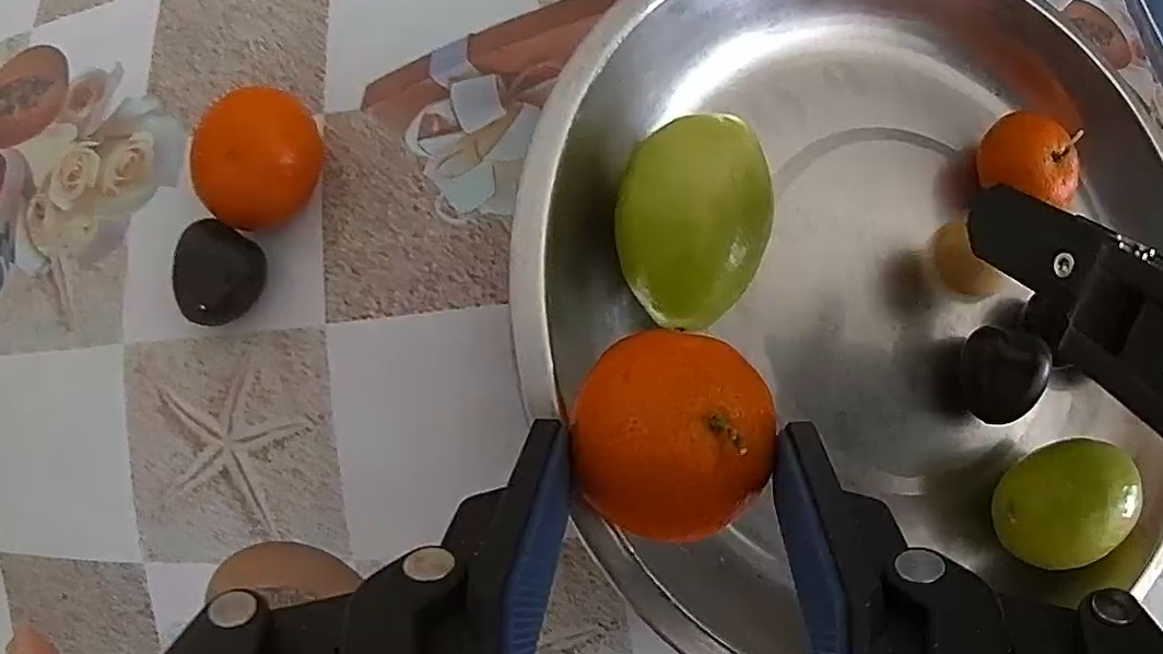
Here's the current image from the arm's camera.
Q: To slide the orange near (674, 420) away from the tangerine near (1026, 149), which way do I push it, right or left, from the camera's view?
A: left
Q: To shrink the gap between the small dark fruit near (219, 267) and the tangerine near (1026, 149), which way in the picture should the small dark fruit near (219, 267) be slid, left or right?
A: right
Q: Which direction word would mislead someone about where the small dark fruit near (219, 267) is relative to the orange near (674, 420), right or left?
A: right
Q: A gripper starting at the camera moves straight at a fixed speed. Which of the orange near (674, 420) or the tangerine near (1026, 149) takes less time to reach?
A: the orange
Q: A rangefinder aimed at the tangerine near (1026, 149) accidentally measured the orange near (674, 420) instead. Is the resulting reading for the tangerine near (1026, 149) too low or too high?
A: too low
